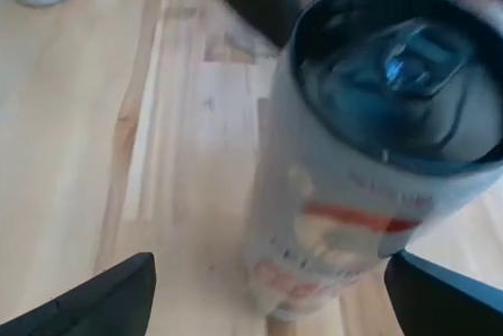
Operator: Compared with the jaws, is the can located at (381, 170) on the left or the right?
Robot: Right, I think.
